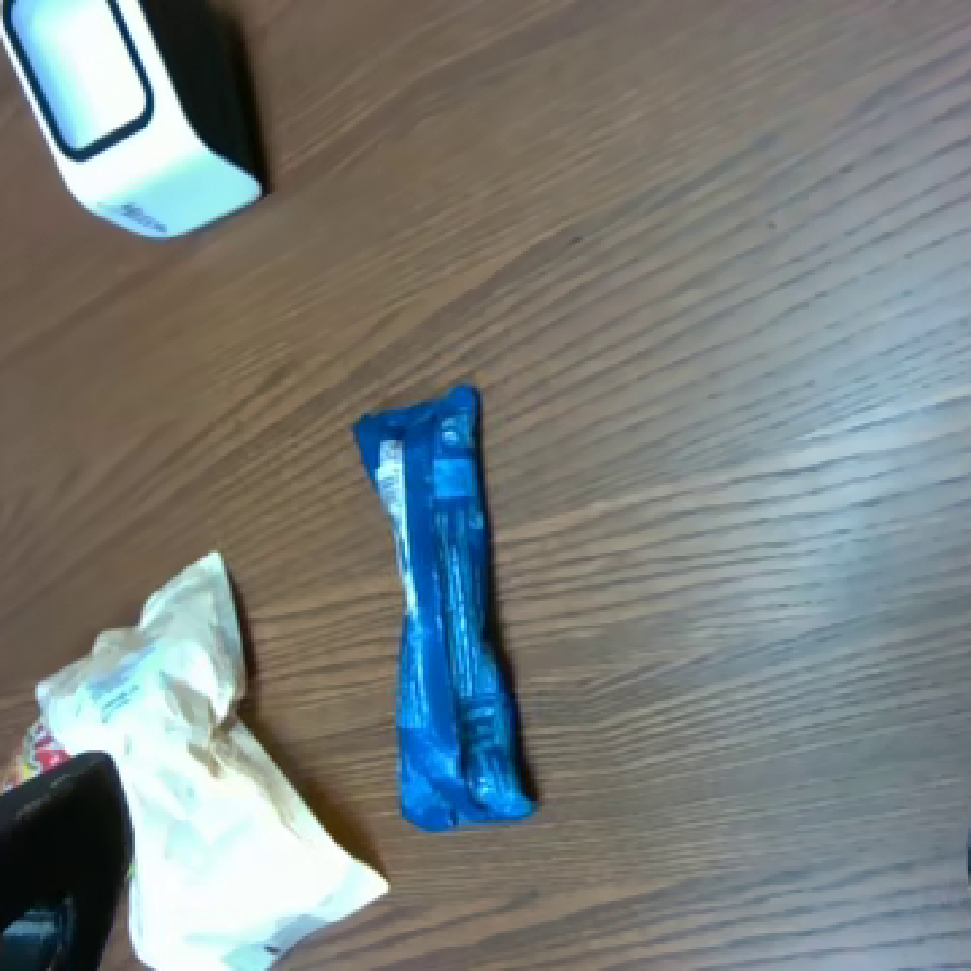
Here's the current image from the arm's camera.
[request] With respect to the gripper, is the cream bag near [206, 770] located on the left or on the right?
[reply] Left.
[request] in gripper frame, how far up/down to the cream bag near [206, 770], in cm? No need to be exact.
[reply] Down by 24 cm.
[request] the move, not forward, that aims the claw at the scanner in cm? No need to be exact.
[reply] Left by 21 cm, up by 6 cm.
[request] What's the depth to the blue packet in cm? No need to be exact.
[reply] 40 cm.
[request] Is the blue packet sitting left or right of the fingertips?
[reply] Left.
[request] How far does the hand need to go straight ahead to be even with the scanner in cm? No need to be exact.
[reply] 38 cm.
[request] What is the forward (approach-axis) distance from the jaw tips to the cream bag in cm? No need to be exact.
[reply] 27 cm.
